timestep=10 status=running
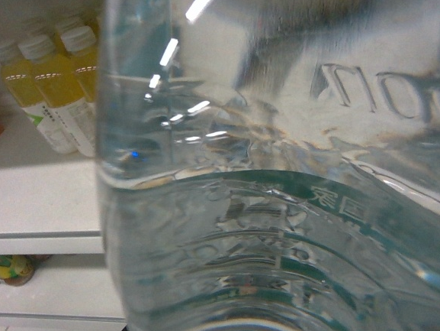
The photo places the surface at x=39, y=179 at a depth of 50.8 centimeters.
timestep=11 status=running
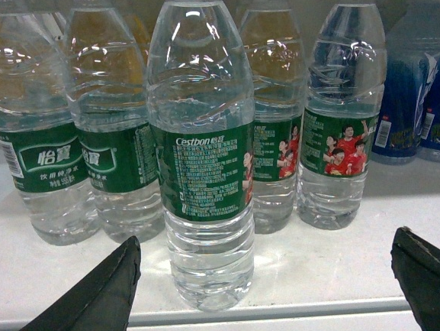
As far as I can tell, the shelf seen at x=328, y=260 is 25.8 centimeters from the camera.
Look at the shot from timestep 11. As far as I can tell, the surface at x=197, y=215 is 17.5 centimeters from the camera.
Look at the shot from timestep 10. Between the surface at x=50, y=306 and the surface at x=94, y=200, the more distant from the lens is the surface at x=50, y=306.
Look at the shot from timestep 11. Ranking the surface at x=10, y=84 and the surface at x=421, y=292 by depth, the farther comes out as the surface at x=10, y=84.
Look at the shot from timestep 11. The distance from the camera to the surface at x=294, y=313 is 22.0 centimeters.
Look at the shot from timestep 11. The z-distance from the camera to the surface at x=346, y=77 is 22.9 centimeters.
